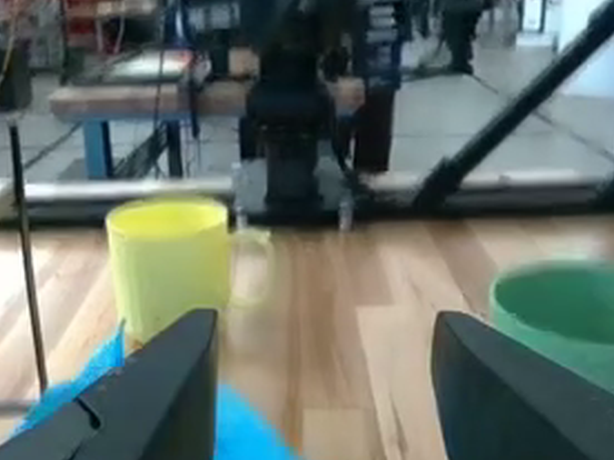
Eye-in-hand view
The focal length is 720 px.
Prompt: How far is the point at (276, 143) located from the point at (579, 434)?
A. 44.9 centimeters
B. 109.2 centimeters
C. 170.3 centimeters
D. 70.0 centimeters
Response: D

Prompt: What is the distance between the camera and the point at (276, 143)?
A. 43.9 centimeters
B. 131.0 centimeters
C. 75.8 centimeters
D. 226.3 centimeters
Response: C

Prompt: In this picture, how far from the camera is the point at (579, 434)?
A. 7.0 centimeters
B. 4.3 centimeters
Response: A

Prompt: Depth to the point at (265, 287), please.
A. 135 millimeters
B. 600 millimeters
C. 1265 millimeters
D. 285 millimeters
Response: B

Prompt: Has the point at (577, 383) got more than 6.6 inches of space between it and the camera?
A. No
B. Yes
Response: A

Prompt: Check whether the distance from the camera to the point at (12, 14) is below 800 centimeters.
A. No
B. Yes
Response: B

